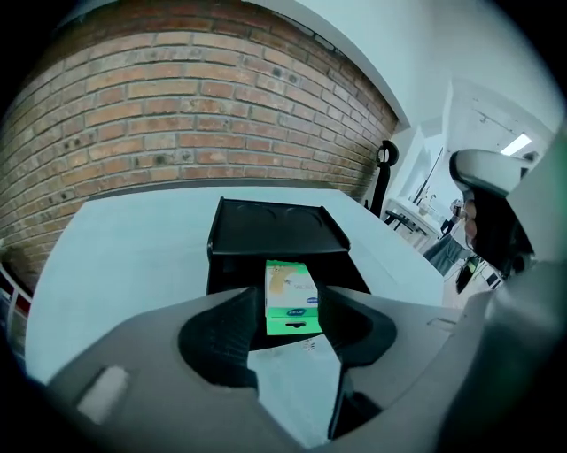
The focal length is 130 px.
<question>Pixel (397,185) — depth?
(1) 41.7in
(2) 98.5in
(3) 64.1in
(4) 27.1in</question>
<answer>(1) 41.7in</answer>
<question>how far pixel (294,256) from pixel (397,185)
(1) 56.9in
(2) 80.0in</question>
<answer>(1) 56.9in</answer>
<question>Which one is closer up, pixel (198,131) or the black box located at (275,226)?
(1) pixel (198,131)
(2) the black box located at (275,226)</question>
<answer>(2) the black box located at (275,226)</answer>
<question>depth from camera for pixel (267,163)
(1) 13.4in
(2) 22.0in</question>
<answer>(2) 22.0in</answer>
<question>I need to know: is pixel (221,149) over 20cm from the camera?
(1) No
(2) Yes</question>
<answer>(2) Yes</answer>
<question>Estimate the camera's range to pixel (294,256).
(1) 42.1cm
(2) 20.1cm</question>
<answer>(2) 20.1cm</answer>
